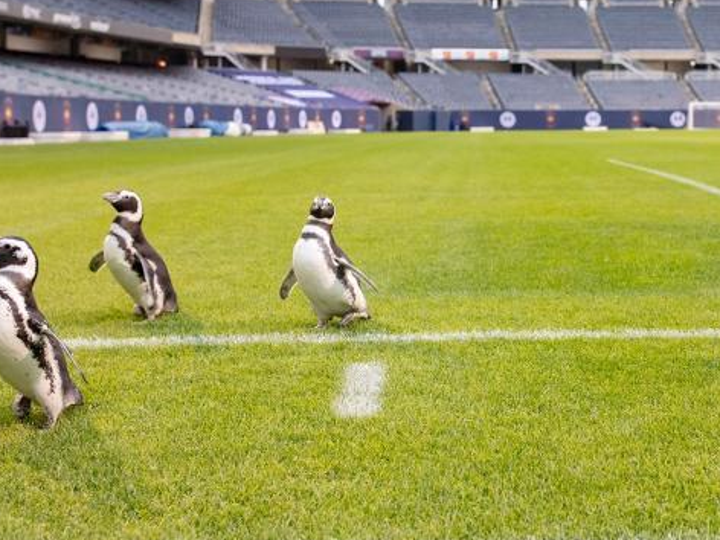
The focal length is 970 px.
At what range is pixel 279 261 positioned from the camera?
6.43m

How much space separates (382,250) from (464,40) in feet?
213

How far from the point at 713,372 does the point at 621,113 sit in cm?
5888

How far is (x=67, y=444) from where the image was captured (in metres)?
2.79

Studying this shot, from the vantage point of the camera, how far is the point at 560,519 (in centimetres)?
216

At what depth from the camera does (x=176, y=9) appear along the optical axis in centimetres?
6124

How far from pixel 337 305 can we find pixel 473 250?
2.74 m

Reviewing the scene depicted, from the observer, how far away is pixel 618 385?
10.7ft

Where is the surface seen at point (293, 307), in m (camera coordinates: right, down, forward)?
(-0.34, 0.19, 4.92)

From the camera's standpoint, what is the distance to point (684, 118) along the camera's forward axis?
59278 millimetres

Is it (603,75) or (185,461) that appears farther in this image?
(603,75)

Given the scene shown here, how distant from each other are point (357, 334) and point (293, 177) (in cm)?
1055

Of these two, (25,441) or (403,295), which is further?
(403,295)

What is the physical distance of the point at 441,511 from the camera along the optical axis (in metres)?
2.22

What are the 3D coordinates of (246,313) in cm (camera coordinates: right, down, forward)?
(-55, 21, 470)

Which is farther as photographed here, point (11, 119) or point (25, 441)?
point (11, 119)

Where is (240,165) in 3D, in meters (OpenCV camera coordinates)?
(-2.21, -1.93, 18.01)

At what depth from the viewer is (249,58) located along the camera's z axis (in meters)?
67.0

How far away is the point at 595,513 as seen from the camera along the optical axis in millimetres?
2182

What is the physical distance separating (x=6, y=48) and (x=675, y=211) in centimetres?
4321

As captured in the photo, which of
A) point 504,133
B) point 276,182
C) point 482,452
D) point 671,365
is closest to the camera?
point 482,452

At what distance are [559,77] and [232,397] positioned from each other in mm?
67384

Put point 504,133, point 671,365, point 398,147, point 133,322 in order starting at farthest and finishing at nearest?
1. point 504,133
2. point 398,147
3. point 133,322
4. point 671,365
